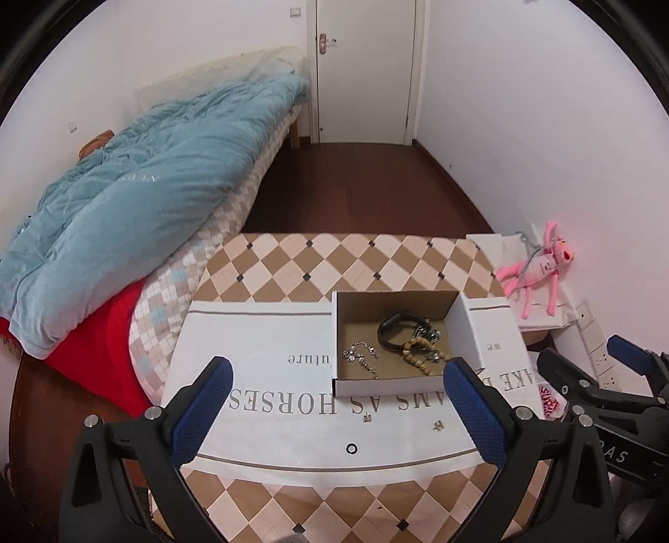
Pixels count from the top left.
How far does the camera sit from the surface at column 232, row 140?
Answer:
22.3in
What distance is the surface at column 185, row 178 from the camera at?
Answer:
16.5in
Estimate depth: the surface at column 459, row 240.
Answer:
20.0in
Please identify which of the surface at column 351, row 273 and the surface at column 553, row 332 is nearest the camera.
Answer:
the surface at column 351, row 273
The surface at column 220, row 293 vs the surface at column 335, row 159: is the first one farther from the camera?
Answer:
no
